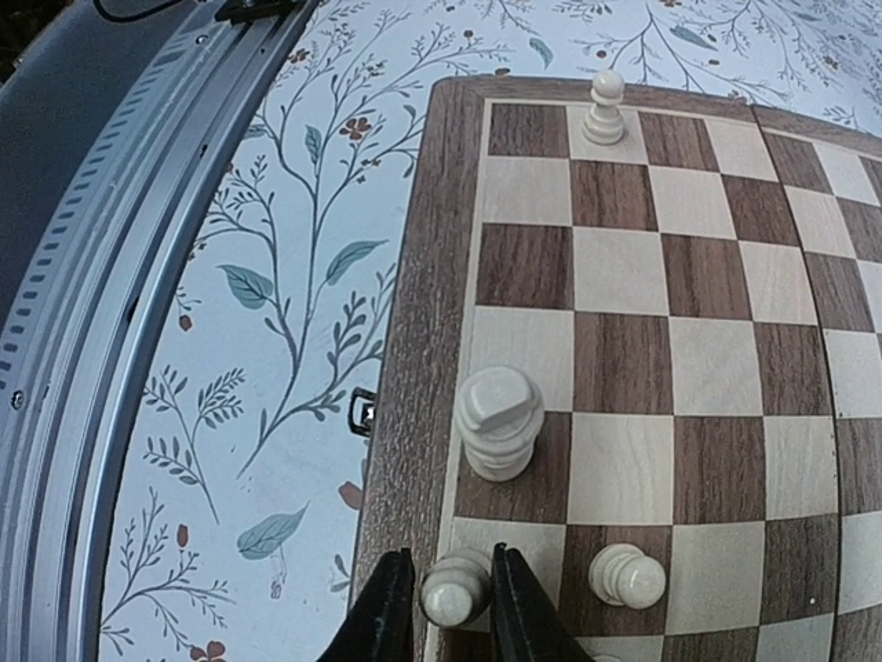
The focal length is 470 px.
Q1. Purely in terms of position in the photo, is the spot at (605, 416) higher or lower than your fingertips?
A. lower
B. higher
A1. B.

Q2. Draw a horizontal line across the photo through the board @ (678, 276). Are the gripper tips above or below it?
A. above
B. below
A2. B.

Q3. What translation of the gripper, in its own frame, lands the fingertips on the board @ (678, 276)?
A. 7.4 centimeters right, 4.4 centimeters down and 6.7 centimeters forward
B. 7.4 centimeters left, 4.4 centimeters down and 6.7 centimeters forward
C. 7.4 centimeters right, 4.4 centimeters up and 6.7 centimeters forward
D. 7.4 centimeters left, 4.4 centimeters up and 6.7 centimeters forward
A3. C.

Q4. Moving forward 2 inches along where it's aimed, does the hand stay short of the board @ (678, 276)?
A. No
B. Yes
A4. B.

